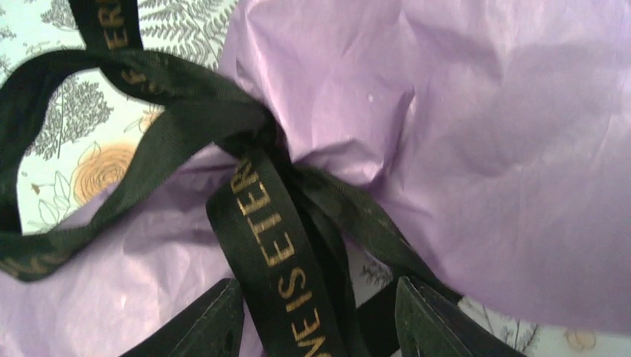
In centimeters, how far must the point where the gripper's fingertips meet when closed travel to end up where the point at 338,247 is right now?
2.0

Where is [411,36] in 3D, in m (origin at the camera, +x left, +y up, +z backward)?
(-0.037, 0.056, -0.123)

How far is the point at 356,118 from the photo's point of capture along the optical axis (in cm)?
11.8

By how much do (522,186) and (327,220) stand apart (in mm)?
73

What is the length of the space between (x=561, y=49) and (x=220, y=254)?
0.128m

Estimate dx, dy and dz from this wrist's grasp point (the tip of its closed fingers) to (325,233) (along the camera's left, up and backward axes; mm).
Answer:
(-1, 16, -14)

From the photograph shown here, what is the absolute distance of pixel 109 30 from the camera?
0.120 meters

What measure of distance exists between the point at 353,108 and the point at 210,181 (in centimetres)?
5.9

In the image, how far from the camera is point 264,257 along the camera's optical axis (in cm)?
9.2

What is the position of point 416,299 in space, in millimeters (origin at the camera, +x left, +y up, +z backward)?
(-25, -29, -79)

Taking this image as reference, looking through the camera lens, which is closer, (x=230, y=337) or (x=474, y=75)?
(x=230, y=337)

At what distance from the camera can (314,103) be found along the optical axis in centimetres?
11.6

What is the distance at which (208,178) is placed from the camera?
0.116 metres

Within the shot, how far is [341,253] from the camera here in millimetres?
111

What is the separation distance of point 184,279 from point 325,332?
0.046 meters

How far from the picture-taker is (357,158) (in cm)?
12.0

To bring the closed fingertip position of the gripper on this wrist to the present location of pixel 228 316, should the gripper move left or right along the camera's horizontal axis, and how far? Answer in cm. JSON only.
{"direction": "left", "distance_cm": 2.5}

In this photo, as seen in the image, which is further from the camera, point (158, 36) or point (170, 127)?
point (158, 36)

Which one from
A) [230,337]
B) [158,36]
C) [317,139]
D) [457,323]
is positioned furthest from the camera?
[158,36]

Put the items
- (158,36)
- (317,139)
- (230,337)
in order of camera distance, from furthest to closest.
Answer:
(158,36)
(317,139)
(230,337)

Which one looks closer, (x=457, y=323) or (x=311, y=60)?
(x=457, y=323)

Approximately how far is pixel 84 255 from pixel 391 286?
125 millimetres

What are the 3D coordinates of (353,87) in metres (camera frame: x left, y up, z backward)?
(-0.014, 0.035, -0.120)

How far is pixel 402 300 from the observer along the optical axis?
0.297 ft

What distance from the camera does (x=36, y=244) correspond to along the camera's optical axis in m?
0.092

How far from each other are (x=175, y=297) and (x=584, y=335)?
18.0 cm

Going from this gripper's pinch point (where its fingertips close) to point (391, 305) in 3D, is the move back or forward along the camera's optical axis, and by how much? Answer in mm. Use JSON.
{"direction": "forward", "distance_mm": 54}
